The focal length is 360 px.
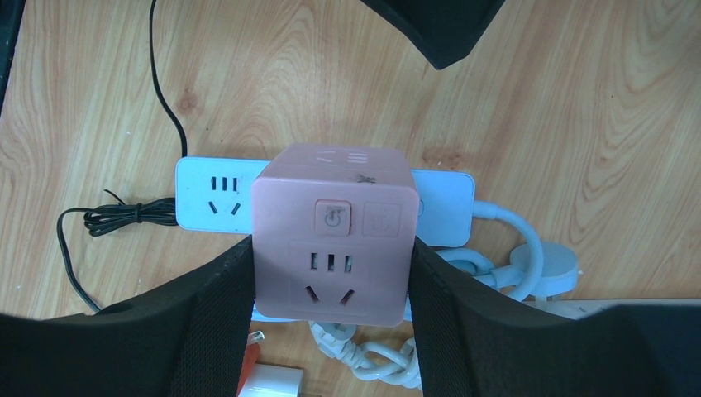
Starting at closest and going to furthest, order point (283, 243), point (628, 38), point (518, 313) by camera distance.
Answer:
1. point (518, 313)
2. point (283, 243)
3. point (628, 38)

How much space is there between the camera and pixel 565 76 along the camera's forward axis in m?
0.217

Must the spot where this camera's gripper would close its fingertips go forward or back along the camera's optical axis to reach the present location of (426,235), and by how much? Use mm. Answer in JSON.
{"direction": "forward", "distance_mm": 56}

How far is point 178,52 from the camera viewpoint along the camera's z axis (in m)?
0.224

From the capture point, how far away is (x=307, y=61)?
0.727 feet

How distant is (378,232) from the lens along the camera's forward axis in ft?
0.418

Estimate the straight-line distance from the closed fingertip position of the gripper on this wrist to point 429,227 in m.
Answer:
0.077

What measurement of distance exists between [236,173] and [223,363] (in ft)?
0.403

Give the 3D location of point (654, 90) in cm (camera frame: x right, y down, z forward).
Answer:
(18.9, -6.5, 21.6)

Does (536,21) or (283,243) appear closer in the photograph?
(283,243)

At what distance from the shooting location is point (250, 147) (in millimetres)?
230

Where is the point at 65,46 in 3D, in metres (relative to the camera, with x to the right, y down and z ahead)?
(-0.180, -0.096, 0.225)

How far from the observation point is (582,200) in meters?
0.227

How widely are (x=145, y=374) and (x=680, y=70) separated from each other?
303 mm

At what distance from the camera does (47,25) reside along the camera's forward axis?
8.82 inches

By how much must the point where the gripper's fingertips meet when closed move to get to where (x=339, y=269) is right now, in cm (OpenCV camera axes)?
(0.3, 0.7, -1.9)

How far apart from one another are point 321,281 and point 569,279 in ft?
0.500

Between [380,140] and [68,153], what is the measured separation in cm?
20.7

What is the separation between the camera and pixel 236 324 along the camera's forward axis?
114mm

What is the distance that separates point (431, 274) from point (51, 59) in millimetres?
271

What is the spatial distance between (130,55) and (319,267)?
19.7cm

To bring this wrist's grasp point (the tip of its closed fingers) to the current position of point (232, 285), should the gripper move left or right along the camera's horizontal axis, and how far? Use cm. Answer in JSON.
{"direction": "left", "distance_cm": 2.9}

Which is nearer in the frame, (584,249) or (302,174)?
(302,174)

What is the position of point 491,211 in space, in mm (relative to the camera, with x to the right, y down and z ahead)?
(86, 9, 212)

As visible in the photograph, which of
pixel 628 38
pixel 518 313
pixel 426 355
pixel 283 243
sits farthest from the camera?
pixel 628 38

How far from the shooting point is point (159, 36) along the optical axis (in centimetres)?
22.3
